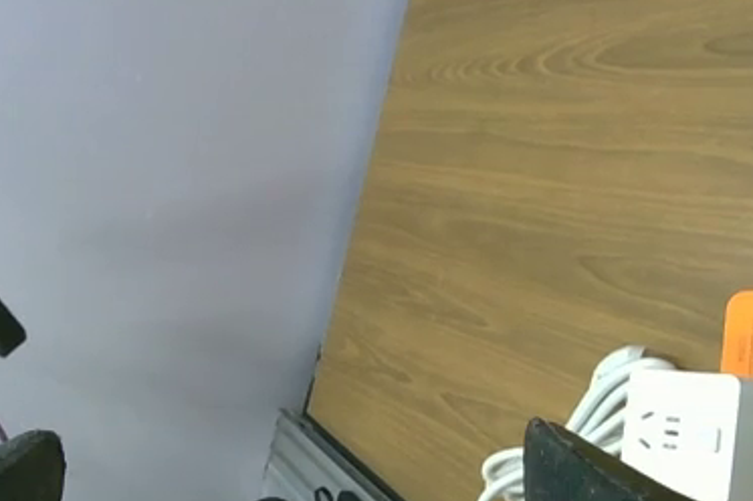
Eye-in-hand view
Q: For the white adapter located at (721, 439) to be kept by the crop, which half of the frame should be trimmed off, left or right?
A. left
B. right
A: A
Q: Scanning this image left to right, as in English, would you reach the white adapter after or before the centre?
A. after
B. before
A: A
